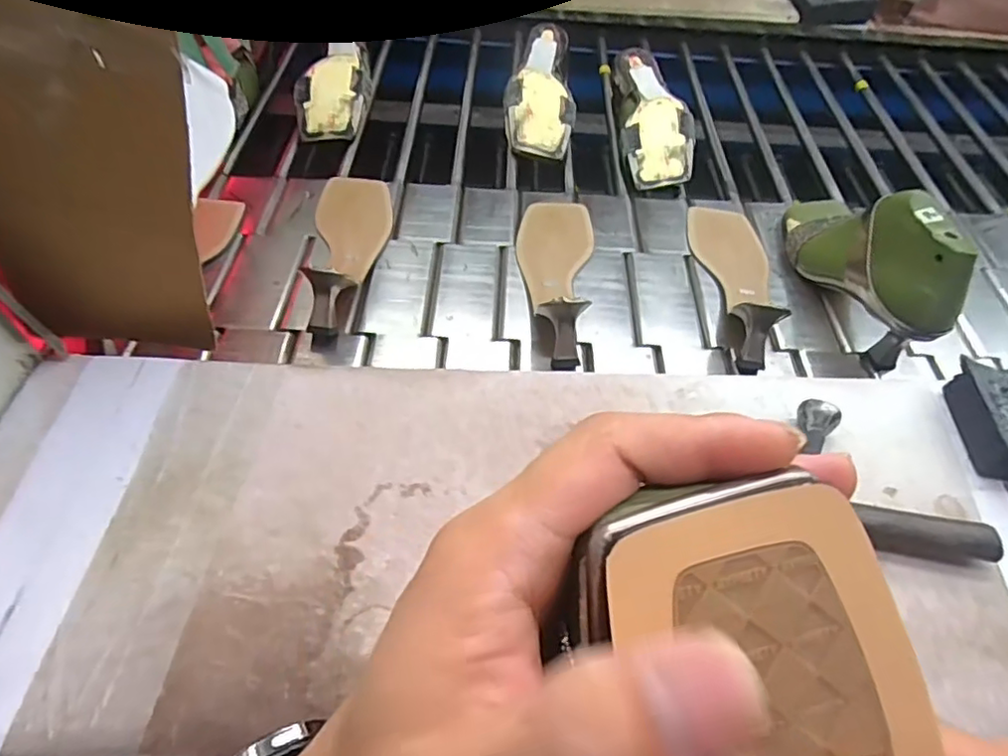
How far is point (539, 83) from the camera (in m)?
0.74
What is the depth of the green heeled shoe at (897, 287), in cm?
56.5
